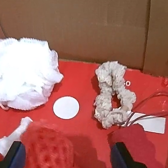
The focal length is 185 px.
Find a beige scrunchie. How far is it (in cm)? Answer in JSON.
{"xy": [111, 93], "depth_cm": 20.5}
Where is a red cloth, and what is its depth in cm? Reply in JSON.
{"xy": [131, 138], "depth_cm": 16.2}
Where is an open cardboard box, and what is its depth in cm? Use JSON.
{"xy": [84, 12], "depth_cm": 19.4}
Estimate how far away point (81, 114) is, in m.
0.219
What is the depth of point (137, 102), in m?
0.213
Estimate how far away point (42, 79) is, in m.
0.203
